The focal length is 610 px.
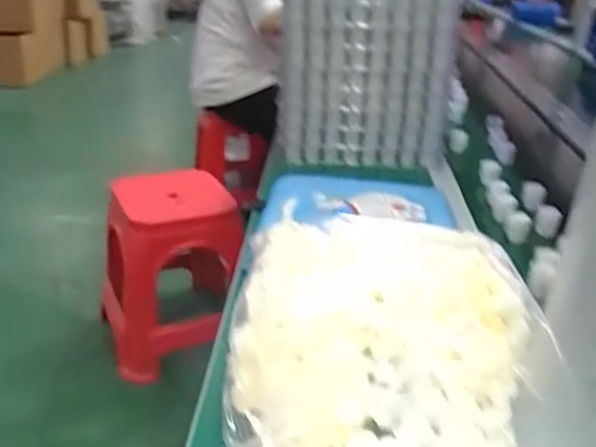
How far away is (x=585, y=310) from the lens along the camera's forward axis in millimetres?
486

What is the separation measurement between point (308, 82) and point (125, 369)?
948 mm

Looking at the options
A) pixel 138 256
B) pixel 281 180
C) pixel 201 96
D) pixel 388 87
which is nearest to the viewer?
pixel 281 180

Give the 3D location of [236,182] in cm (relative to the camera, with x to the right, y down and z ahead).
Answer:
(-28.5, -18.8, 280.1)

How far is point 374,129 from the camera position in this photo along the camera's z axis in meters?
1.119

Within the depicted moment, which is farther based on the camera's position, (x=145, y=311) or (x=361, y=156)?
(x=145, y=311)

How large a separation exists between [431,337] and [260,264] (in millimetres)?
192

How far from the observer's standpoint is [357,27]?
1059 mm

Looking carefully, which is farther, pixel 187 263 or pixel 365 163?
pixel 187 263

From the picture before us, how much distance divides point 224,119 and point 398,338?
5.774 ft

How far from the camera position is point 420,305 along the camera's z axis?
2.011ft

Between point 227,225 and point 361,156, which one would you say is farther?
point 227,225

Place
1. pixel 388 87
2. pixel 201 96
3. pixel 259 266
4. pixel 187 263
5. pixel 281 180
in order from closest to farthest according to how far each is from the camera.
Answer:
pixel 259 266 < pixel 281 180 < pixel 388 87 < pixel 187 263 < pixel 201 96

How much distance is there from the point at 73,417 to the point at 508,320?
4.079 feet

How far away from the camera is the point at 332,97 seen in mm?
1101

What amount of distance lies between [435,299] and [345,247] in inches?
4.55

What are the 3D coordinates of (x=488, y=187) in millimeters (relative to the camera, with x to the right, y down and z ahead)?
(324, -61, 1035)

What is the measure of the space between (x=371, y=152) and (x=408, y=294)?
1.879ft

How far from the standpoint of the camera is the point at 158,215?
1629 millimetres

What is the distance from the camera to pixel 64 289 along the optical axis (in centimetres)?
190.0

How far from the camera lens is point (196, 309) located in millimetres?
1953

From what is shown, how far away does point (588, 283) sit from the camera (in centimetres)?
48.2

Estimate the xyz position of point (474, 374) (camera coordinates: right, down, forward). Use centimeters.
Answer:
(16.5, 14.1, 56.6)
